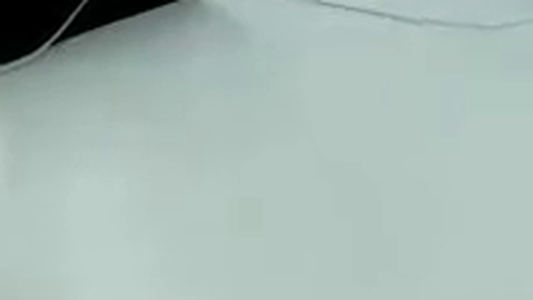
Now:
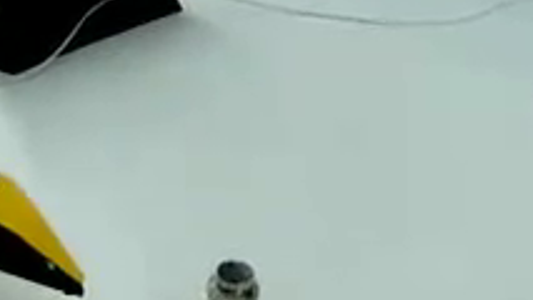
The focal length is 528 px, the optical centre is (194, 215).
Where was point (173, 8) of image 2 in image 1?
out of view
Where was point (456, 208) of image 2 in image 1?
[490, 263]
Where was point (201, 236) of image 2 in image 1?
[185, 289]
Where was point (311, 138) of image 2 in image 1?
[327, 162]
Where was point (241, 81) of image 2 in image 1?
[252, 84]
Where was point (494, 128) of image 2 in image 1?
out of view
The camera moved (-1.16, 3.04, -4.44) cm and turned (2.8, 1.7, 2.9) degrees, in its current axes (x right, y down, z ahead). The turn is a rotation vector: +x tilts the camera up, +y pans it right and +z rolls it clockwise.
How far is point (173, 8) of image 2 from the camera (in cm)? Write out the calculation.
Same point in image 1: out of view, so can't triangulate
Depth ~ 55.9 cm
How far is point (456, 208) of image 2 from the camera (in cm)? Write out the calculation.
Same point in image 1: (490, 263)
Lens distortion: too large to triangulate
Depth ~ 26.8 cm
